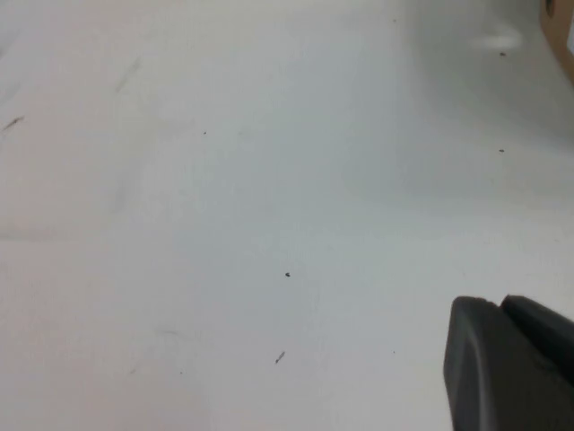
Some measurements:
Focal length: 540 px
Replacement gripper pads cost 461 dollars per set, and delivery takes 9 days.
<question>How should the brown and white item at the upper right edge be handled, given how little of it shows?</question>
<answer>Move the camera to see the whole item before trying to grasp it.</answer>
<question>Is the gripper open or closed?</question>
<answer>It can't be told for sure, because only a dark part at the lower right corner is in view.</answer>
<question>The point at (x=53, y=286) and the point at (x=434, y=60): which one is nearer to the camera?</question>
<answer>the point at (x=53, y=286)</answer>
<question>Let me know how far beyond the point at (x=73, y=243) the point at (x=404, y=89) sits along the viewing direction.</question>
<answer>9.3 cm</answer>
<question>Guess how far the spot at (x=560, y=30) is from the lens.</question>
<answer>42.3 cm</answer>
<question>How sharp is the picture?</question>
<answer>Slightly soft and a bit grainy.</answer>
<question>how far away is the point at (x=282, y=49) from the camera in this shot</question>
<answer>48.9 cm</answer>
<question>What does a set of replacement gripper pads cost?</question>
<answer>A set of replacement gripper pads costs 461 dollars.</answer>
